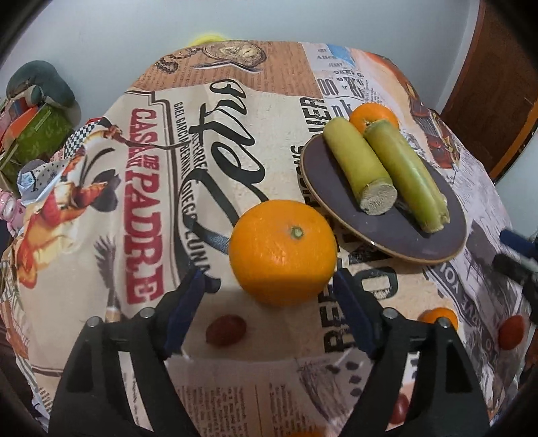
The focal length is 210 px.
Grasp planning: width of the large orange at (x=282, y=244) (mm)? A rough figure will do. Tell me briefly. Best guess: 61 mm.
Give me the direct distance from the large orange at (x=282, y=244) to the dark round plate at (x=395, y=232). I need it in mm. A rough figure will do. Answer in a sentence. That's roughly 108 mm.
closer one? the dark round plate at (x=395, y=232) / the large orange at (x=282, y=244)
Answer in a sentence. The large orange is closer.
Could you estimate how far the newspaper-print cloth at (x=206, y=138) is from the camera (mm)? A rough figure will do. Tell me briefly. Around 192 mm.
